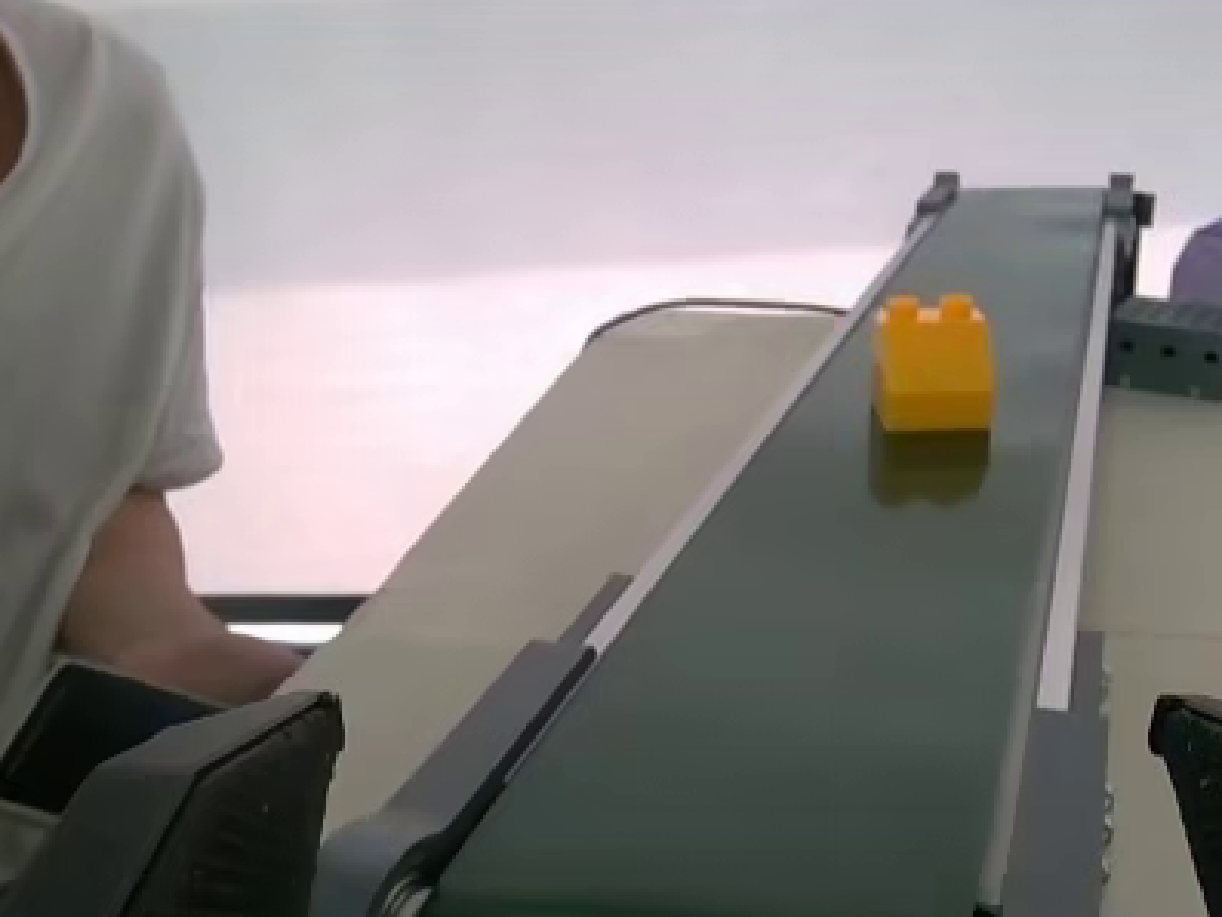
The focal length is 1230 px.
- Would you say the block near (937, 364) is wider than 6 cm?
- no
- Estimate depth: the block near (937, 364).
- 13.5 in
